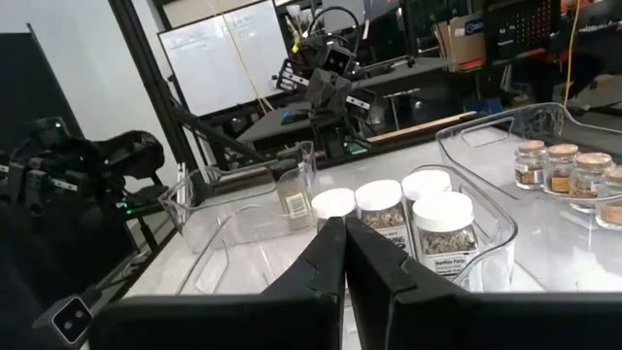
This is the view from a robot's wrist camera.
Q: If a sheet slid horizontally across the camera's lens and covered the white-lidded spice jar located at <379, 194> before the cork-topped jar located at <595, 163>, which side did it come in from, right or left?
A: left
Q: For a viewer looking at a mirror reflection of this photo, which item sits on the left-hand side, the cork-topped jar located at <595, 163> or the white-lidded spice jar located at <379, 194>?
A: the cork-topped jar
